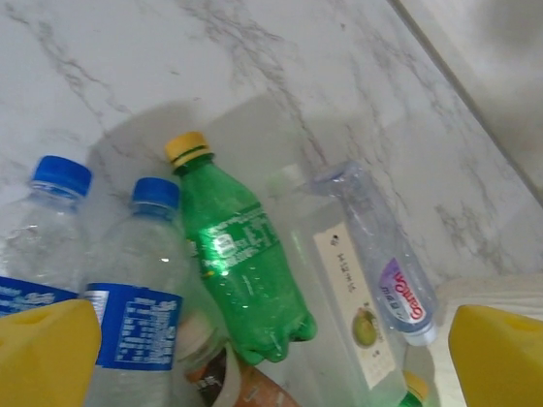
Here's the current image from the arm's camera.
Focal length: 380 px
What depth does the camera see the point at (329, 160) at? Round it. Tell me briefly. Roughly 37 cm from the viewpoint.
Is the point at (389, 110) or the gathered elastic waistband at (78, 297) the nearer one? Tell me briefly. The camera can't see the gathered elastic waistband from here.
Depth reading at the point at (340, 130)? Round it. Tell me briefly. Maybe 38 cm.
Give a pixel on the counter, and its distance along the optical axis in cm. (107, 50), 27 cm
